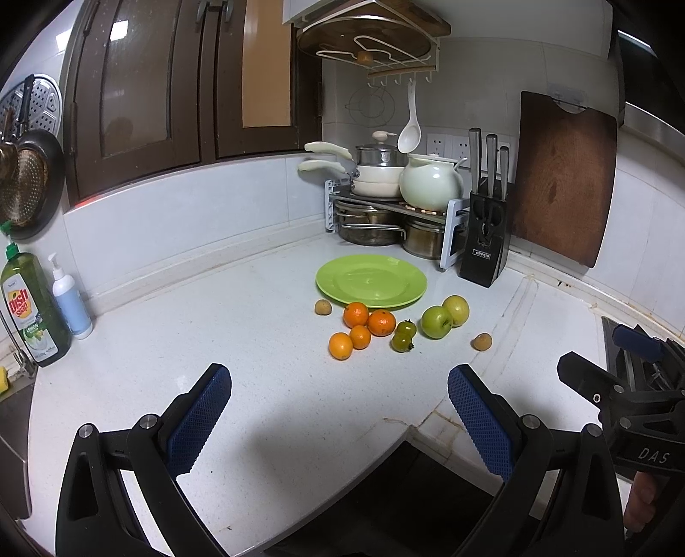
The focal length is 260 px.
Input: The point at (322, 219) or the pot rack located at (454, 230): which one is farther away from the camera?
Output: point at (322, 219)
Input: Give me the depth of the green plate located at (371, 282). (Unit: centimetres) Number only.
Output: 53.5
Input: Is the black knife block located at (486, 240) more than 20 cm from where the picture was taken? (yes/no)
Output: yes
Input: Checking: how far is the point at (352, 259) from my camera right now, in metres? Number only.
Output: 0.604
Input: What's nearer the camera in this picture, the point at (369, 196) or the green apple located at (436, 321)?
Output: green apple located at (436, 321)
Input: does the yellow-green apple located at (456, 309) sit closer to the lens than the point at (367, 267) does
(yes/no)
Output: yes
